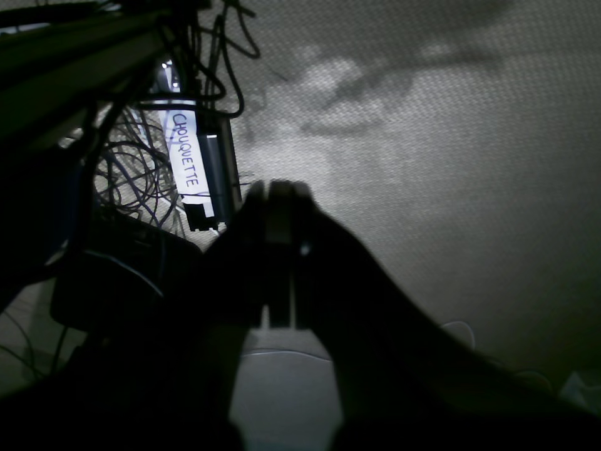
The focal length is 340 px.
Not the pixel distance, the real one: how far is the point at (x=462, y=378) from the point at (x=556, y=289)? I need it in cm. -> 112 cm
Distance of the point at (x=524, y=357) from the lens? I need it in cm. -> 111 cm
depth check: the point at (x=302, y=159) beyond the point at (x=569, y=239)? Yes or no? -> no
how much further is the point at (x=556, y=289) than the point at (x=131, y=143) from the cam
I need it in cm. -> 33 cm
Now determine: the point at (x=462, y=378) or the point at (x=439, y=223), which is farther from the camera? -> the point at (x=439, y=223)
